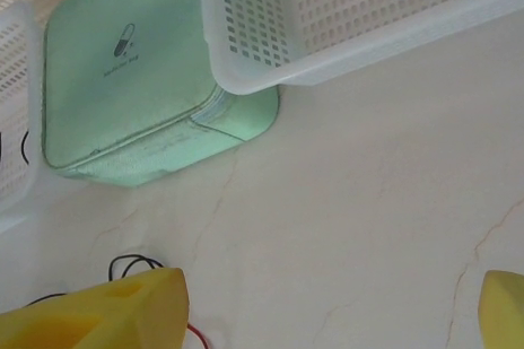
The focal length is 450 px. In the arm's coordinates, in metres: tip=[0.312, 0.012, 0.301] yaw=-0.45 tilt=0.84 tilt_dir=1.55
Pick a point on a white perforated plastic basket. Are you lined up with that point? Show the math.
White perforated plastic basket: at (305, 8)
Going straight down, the gripper lands at: (486, 269)
Error right in the picture ≈ -0.159 m
Error up in the picture ≈ 0.262 m
Picture right, in the arm's axes = (cos(yaw), sin(yaw)) = (cos(-0.45), sin(-0.45)) = (0.900, -0.435)
Picture up, in the arm's axes = (-sin(yaw), cos(yaw)) = (0.435, 0.900)
Move = error right × picture right + error up × picture up = -0.159 × (0.900, -0.435) + 0.262 × (0.435, 0.900) = (-0.029, 0.305) m
Target = tip + move = (0.312, 0.012) + (-0.029, 0.305) = (0.283, 0.317) m
Length of the move = √((-0.029)² + 0.305²) = 0.306 m
Lined up (within 0.02 m)? 0.306 ≥ 0.02, so no
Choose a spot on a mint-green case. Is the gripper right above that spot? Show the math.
Mint-green case: at (138, 110)
Going straight down, the gripper lands at: (486, 269)
Error right in the picture ≈ -0.295 m
Error up in the picture ≈ 0.143 m
Picture right, in the arm's axes = (cos(yaw), sin(yaw)) = (cos(-0.45), sin(-0.45)) = (0.900, -0.435)
Picture up, in the arm's axes = (-sin(yaw), cos(yaw)) = (0.435, 0.900)
Move = error right × picture right + error up × picture up = -0.295 × (0.900, -0.435) + 0.143 × (0.435, 0.900) = (-0.203, 0.257) m
Target = tip + move = (0.312, 0.012) + (-0.203, 0.257) = (0.109, 0.269) m
Length of the move = √((-0.203)² + 0.257²) = 0.328 m
Lined up (within 0.02 m)? 0.328 ≥ 0.02, so no
